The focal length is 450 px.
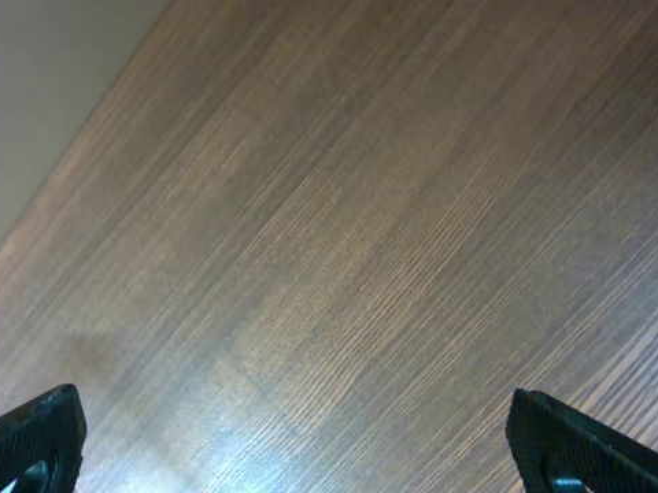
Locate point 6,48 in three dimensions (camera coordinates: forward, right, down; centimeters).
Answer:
(37.3, -28.4, -17.4)

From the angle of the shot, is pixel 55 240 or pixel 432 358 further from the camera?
pixel 55 240

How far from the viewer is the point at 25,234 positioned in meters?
0.462

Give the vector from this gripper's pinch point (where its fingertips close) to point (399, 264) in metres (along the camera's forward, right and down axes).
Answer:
(0.248, 0.058, -0.020)

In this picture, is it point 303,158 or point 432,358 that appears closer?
point 432,358

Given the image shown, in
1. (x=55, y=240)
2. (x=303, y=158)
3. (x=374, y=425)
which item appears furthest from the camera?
(x=55, y=240)

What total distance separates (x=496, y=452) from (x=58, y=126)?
1.631 ft

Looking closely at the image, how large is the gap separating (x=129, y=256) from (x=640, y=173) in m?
0.420

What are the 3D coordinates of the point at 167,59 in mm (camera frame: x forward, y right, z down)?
(447, -166, -192)

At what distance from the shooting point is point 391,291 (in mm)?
341

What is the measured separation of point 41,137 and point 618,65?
51.7cm

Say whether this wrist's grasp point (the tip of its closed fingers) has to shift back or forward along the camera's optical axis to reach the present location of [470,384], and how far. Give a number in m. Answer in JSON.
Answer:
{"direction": "forward", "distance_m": 0.219}

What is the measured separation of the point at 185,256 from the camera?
1.309ft

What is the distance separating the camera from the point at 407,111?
36.3 cm

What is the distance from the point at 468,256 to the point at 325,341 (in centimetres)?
12.5

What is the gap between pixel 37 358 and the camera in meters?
0.427

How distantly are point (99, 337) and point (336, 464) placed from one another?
24.9 centimetres

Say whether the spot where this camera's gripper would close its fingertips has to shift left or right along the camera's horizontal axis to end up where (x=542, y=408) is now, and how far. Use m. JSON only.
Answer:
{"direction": "right", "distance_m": 0.045}

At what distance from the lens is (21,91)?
0.402 metres

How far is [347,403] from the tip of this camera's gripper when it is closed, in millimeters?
255

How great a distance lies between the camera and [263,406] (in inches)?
13.91

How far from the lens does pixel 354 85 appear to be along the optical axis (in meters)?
0.382

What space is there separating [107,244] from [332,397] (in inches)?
10.43

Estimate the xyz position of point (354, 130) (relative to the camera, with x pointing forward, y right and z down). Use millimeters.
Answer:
(374, 21, -97)

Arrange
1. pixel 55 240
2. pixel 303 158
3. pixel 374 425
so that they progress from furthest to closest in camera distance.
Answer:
pixel 55 240
pixel 303 158
pixel 374 425

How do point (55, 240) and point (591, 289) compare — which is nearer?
point (591, 289)

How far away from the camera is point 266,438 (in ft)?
1.141
